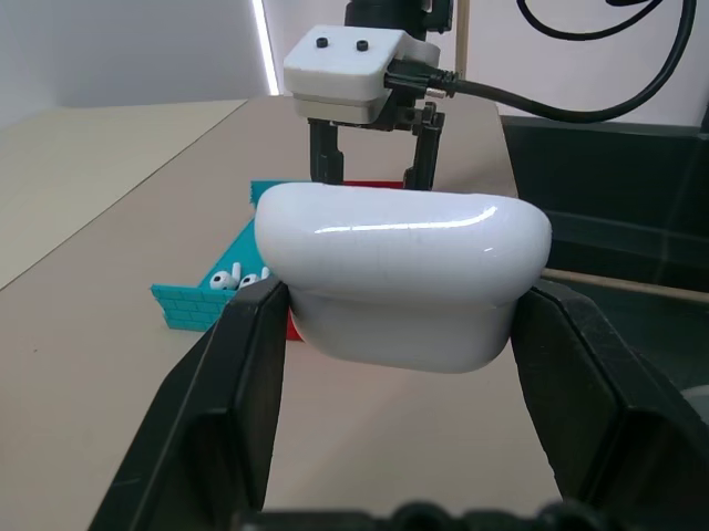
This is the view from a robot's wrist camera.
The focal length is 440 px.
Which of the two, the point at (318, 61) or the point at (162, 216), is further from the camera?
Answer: the point at (162, 216)
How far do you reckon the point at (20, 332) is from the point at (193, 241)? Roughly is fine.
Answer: 13cm
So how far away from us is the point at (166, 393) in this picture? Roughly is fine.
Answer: 6cm
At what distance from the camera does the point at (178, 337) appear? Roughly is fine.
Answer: 26cm
